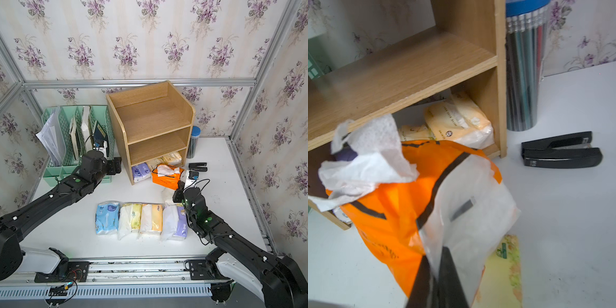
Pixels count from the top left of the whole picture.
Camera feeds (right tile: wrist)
What's the distance to point 551,257 from the camera position? Tell me briefly. -> Approximately 23.6cm.
what depth is point 326,29 at
Tell me briefly. -> Approximately 41.2cm.
Compare point 340,182 with point 556,232: which one is closer to the camera? Tell me briefly. -> Point 340,182 is closer to the camera.
Point 388,21 or point 588,211: which one is nearer the camera? Tell me briefly. -> Point 588,211, by the look of it.
